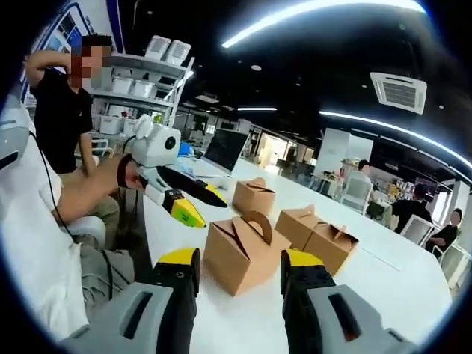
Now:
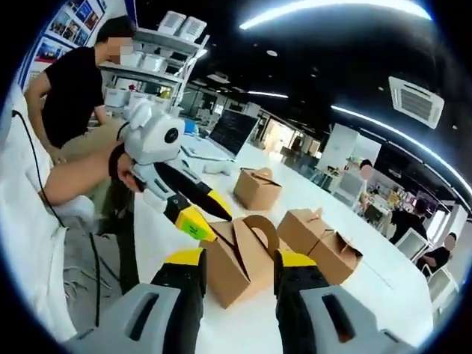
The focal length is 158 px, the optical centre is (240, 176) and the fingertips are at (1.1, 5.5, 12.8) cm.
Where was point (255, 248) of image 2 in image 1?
[252, 236]
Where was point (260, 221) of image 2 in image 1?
[254, 215]
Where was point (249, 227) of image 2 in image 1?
[246, 222]
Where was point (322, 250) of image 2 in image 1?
[317, 240]
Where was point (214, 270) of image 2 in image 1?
[220, 261]
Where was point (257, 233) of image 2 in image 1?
[253, 225]
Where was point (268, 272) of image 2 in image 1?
[265, 254]
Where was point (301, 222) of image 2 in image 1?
[294, 218]
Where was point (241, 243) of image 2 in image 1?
[241, 234]
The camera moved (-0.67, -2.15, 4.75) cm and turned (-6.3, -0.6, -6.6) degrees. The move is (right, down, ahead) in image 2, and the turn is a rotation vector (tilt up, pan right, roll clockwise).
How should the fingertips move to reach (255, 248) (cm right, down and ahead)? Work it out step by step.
In image 1: (252, 236)
Lens distortion: small
Without the rotation = (252, 236) rotated by (6.3, 0.6, 6.6) degrees = (247, 218)
Parallax in y = 218 − 248 = -30 px
Pixels from centre = 218 − 176 = 42 px
Depth = (focal length × move down − pixels from centre × move ahead) / parallax = (158 × (-2.15) − 42 × 4.75) / (-30) = (-339.7 − 199.5) / (-30) = -539.2 / (-30) = 18.0 cm
Right of the camera ≈ 1.8 cm
Down from the camera ≈ 8.8 cm
From the fingertips = (right, down, depth) − fingertips = (1.8, 8.8, 18.0) − (1.1, 5.5, 12.8) = (0.7, 3.3, 5.2) cm
Is that point where the fingertips would close? no
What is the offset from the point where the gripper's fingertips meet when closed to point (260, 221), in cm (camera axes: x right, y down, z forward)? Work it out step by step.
In image 1: (254, 215)
Lens distortion: small
Without the rotation = (254, 215) rotated by (6.3, 0.6, 6.6) degrees = (252, 198)
Parallax in y = 198 − 221 = -23 px
Pixels from centre = 198 − 176 = 22 px
Depth = (focal length × move down − pixels from centre × move ahead) / parallax = (158 × (-2.15) − 22 × 4.75) / (-23) = (-339.7 − 104.5) / (-23) = -444.2 / (-23) = 19.3 cm
Right of the camera ≈ 2.6 cm
Down from the camera ≈ 5.7 cm
From the fingertips = (right, down, depth) − fingertips = (2.6, 5.7, 19.3) − (1.1, 5.5, 12.8) = (1.5, 0.2, 6.5) cm
Is that point where the fingertips would close? no
